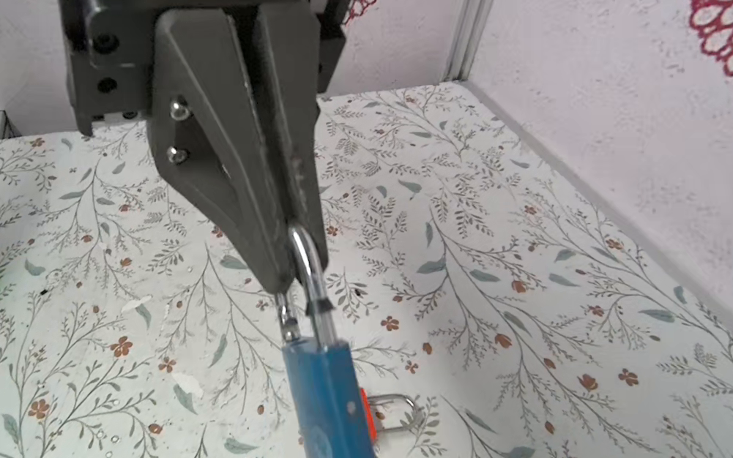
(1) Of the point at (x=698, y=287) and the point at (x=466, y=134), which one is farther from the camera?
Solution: point at (x=466, y=134)
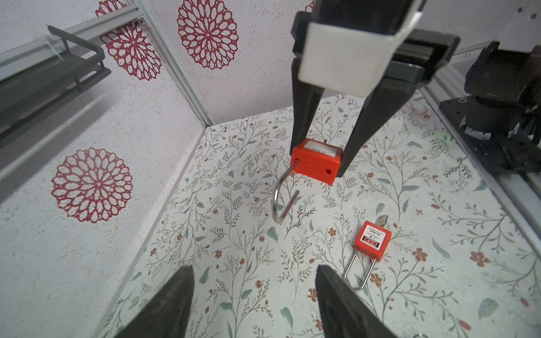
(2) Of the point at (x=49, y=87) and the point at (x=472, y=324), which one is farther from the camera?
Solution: point at (x=49, y=87)
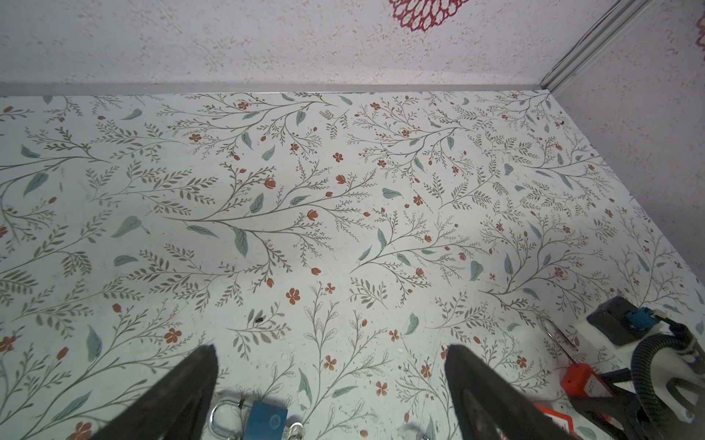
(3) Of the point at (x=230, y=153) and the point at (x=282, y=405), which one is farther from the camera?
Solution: point at (x=230, y=153)
